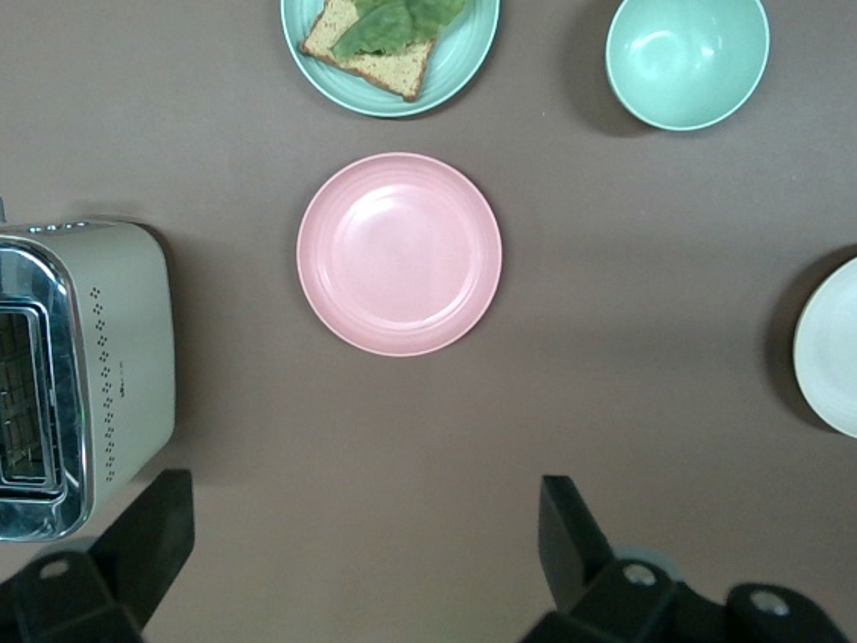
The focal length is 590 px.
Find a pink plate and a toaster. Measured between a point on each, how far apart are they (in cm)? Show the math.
Pink plate: at (397, 236), depth: about 58.7 cm
Toaster: at (60, 307), depth: about 43.4 cm
Offset in the image plane: about 25.7 cm
Depth offset = 58.7 - 43.4 = 15.3 cm
Straight-line distance = sqrt(offset in the image plane^2 + depth offset^2) = sqrt(25.7^2 + 15.3^2) = 29.9 cm
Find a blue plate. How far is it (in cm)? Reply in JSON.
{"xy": [458, 57], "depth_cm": 54.4}
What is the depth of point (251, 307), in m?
0.610
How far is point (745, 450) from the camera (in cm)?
60.5
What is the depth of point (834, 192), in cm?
55.6
